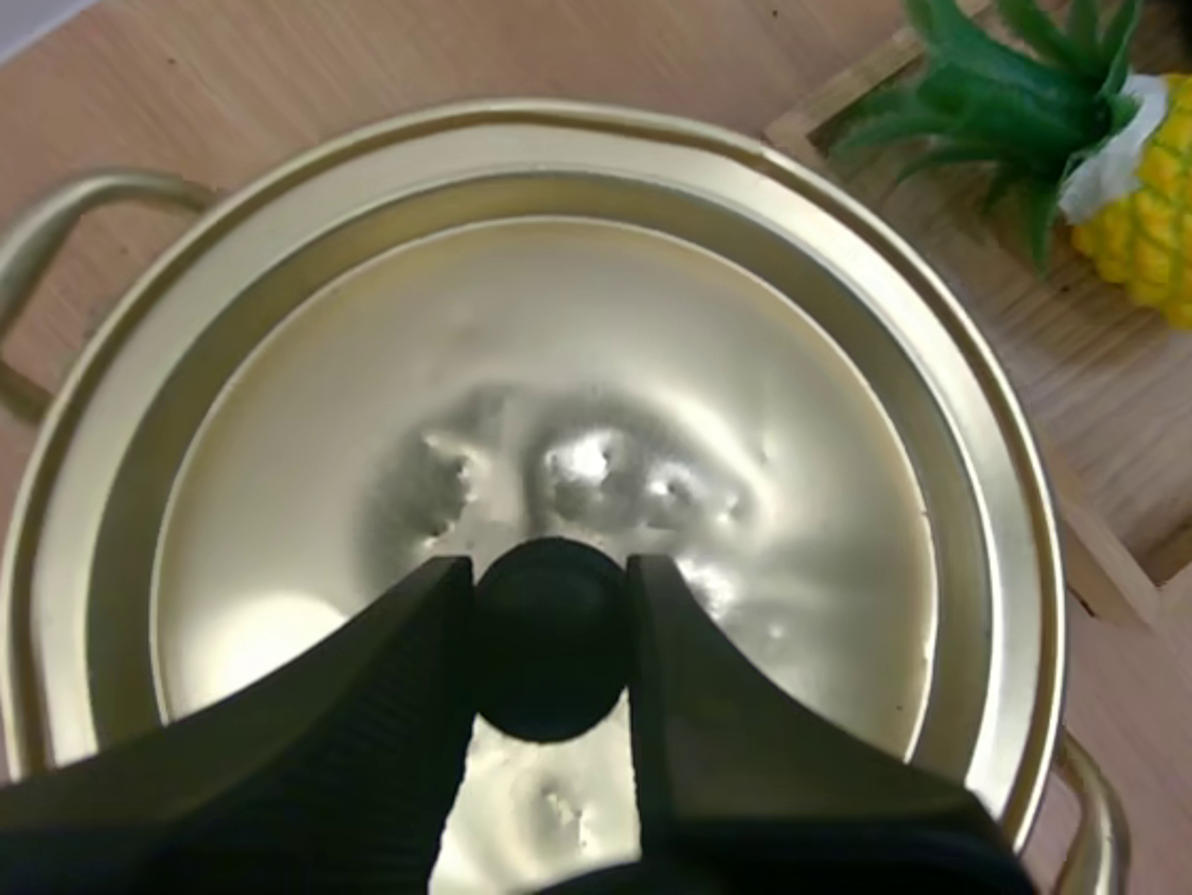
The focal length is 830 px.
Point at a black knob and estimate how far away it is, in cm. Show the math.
Location: (549, 645)
Edge pixels: (552, 538), (552, 742)
Size in pixels = 742 - 538 = 204 px
Actual size ≈ 2.8 cm
Distance from the camera = focal length · actual size / size in pixels = 830 · 2.8 / 204 = 11.4 cm
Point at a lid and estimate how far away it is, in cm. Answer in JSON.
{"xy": [583, 385], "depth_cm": 14.7}
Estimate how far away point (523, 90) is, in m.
0.233
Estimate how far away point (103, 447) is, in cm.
13.4
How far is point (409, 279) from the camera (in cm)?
14.5
